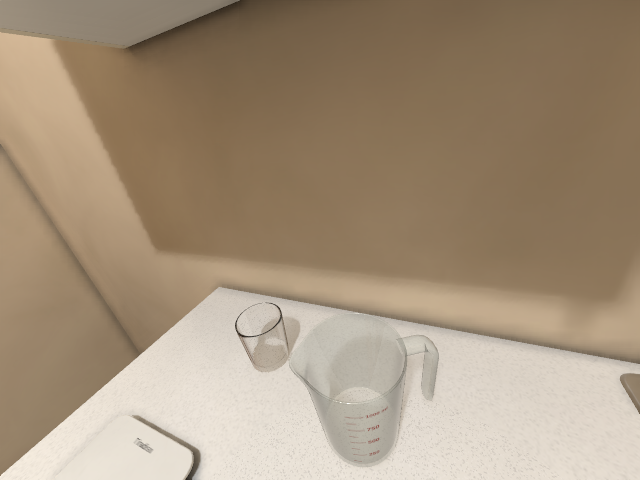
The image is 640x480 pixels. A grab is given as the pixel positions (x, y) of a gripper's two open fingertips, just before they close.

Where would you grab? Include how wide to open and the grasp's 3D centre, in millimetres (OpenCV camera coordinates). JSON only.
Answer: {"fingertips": [[236, 342], [286, 321]], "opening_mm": 90, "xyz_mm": [-101, 160, 448]}

